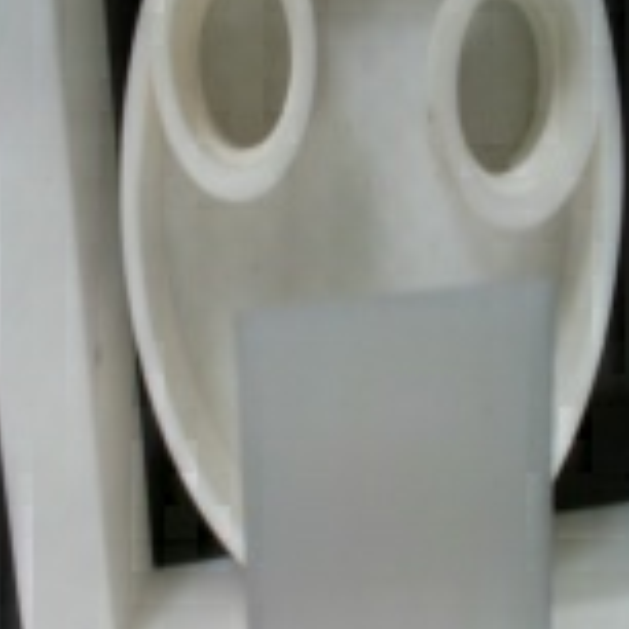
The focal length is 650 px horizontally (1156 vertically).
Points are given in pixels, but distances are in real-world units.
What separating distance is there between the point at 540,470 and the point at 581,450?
0.102 metres

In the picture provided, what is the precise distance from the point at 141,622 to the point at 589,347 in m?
0.105

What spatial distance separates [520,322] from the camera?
0.228 feet

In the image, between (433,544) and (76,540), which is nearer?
(433,544)

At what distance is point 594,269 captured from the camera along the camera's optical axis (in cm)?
13.2

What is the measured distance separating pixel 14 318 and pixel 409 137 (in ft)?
0.284

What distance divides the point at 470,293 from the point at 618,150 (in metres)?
0.074

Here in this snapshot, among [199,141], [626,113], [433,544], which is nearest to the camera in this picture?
[433,544]

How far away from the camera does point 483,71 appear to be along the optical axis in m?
0.148

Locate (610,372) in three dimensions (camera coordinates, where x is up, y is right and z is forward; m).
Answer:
(-0.008, 0.074, 0.161)

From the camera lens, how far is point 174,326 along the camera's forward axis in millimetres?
149

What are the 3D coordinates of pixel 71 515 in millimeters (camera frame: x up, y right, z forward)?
(-24, -51, 139)

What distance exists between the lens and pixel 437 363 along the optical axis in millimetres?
70

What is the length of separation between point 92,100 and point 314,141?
0.049m

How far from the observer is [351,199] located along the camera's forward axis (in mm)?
150

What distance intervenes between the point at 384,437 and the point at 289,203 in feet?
0.274

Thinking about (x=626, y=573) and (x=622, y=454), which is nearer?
(x=626, y=573)

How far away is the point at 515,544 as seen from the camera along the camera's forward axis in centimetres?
7.1

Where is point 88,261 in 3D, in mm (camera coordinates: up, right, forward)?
(6, -47, 139)

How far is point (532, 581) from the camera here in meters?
0.072

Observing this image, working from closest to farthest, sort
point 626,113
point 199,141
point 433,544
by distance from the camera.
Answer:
point 433,544 < point 199,141 < point 626,113

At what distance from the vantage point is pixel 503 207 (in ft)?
0.428
